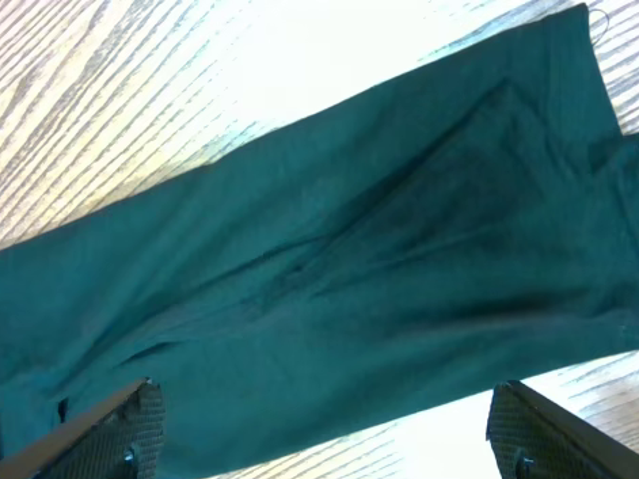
In gripper-forward terms, how far away is the dark fabric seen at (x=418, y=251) from the tips?
[a] 0.080 meters
[b] 0.168 meters
[c] 0.038 meters
[d] 0.018 meters
Answer:
b
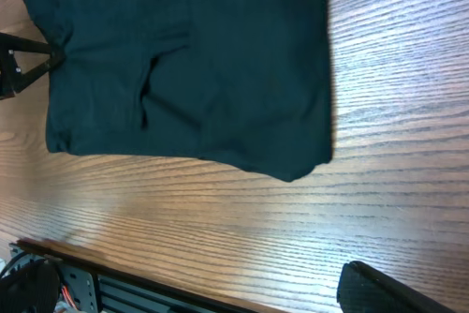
In gripper-forward terms, how far away is the dark fabric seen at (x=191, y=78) from the tips?
[a] 0.086 meters
[b] 0.237 meters
[c] 0.143 meters
Answer:
b
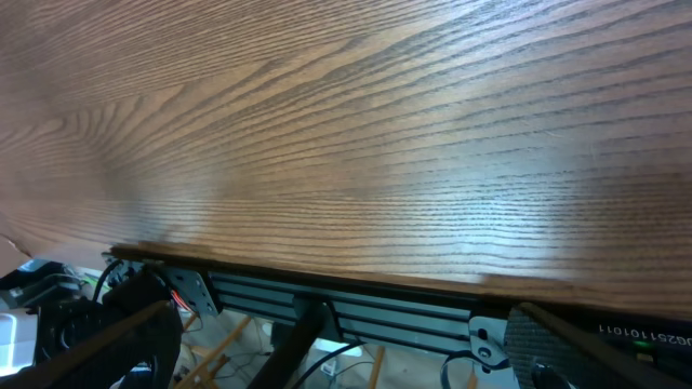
In gripper-forward terms, how far away is the small printed label seen at (x=635, y=334) from the tips?
[a] 0.041 meters
[b] 0.011 meters
[c] 0.077 meters
[d] 0.022 meters
Answer:
c
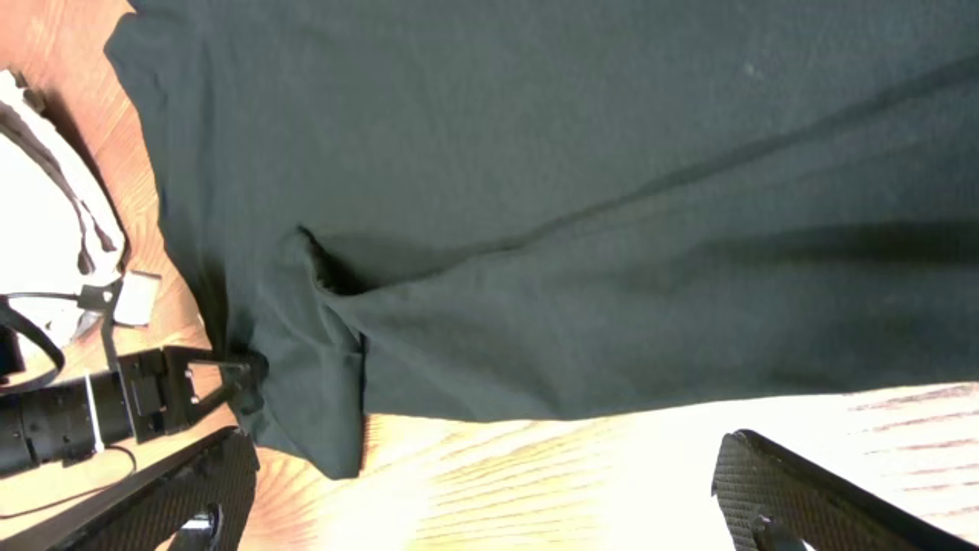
In gripper-forward terms, how far away is the black fabric seen at (x=548, y=208) from the tips?
[a] 0.315 meters
[b] 0.527 meters
[c] 0.189 meters
[d] 0.113 meters
Answer:
c
